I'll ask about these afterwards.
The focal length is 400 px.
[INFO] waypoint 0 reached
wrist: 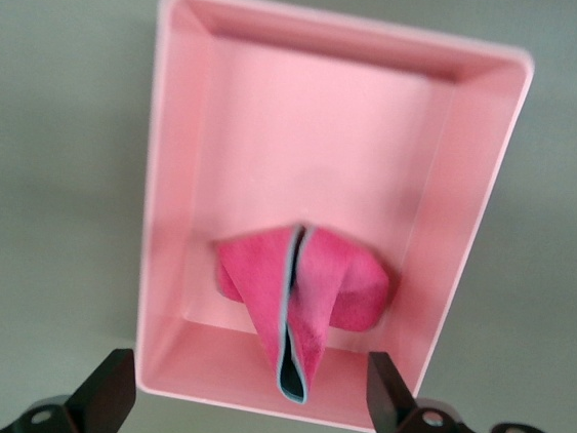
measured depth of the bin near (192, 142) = 354mm
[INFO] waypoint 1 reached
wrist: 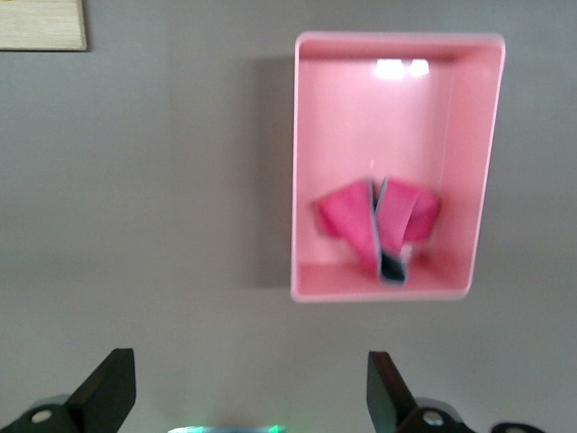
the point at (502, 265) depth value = 640mm
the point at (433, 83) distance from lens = 555mm
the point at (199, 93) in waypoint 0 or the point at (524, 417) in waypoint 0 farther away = The point at (524, 417) in waypoint 0
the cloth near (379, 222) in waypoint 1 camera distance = 557mm
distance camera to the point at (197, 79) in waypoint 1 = 527mm
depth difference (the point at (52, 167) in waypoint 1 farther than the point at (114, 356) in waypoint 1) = 401mm
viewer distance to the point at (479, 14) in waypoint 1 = 534mm
